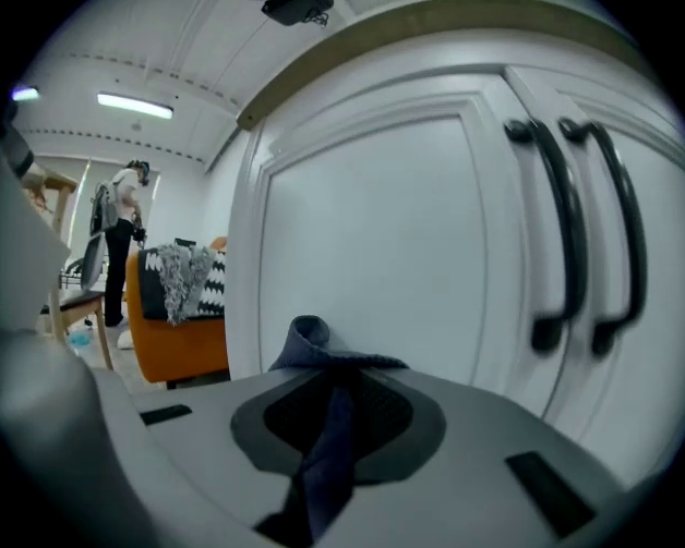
distance from camera to the sink cabinet @ (377, 231)? (in centimeters)
9.6
Tell me the distance from the camera to the point at (250, 160). (in centimeters)
19.5
Give me the direct distance from the sink cabinet @ (377, 231) to the point at (319, 284). (in centimeters)
5.6
